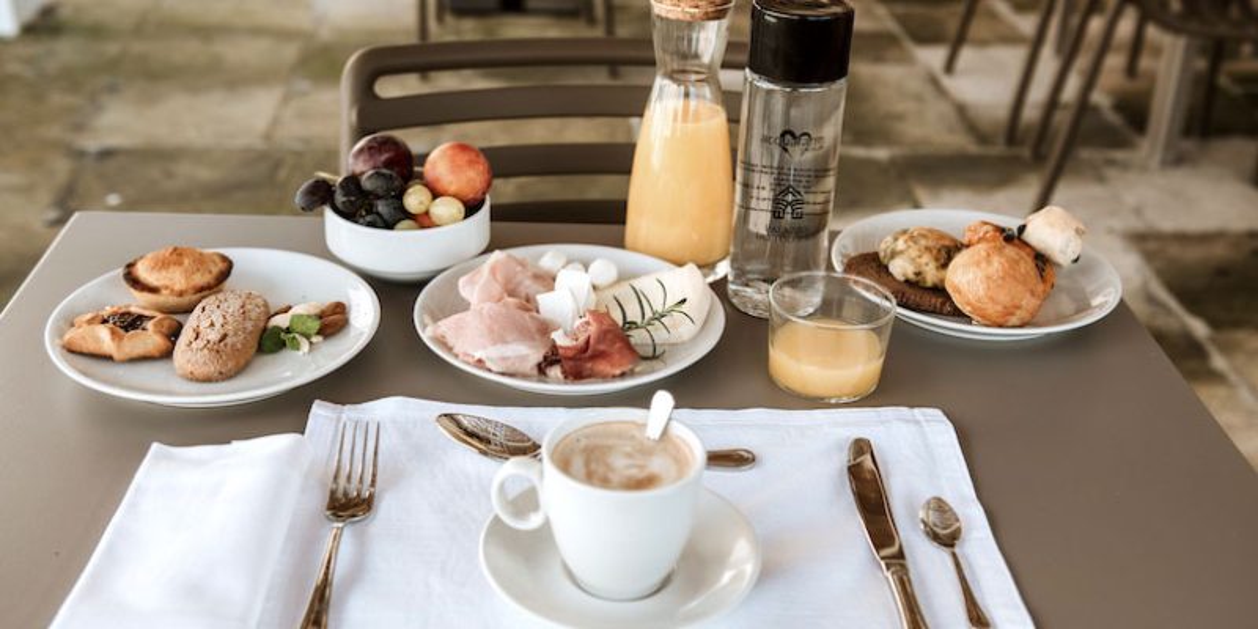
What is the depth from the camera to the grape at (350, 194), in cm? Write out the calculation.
Opposite edges: (350, 174), (351, 218)
Physical size across the view ≈ 3.9 cm
Apparent size = √((351 − 350)² + (218 − 174)²) = 44 px
Focal length ≈ 1200 px
Distance from the camera = focal length × physical size ÷ apparent size = 1200 × 3.9 ÷ 44 = 106.4 cm
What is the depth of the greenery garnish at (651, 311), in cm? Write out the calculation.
Opposite edges: (617, 283), (659, 355)
Physical size across the view ≈ 6.9 cm
Apparent size = √((659 − 617)² + (355 − 283)²) = 83 px
Distance from the camera = focal length × physical size ÷ apparent size = 1200 × 6.9 ÷ 83 = 99.8 cm
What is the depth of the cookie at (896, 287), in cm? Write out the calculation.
Opposite edges: (851, 256), (960, 316)
Physical size across the view ≈ 10.9 cm
Apparent size = √((960 − 851)² + (316 − 256)²) = 124 px
Distance from the camera = focal length × physical size ÷ apparent size = 1200 × 10.9 ÷ 124 = 105.5 cm
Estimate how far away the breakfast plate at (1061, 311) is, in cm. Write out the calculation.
Opposite edges: (829, 255), (1122, 295)
Physical size across the view ≈ 27.5 cm
Apparent size = √((1122 − 829)² + (295 − 255)²) = 296 px
Distance from the camera = focal length × physical size ÷ apparent size = 1200 × 27.5 ÷ 296 = 111.5 cm
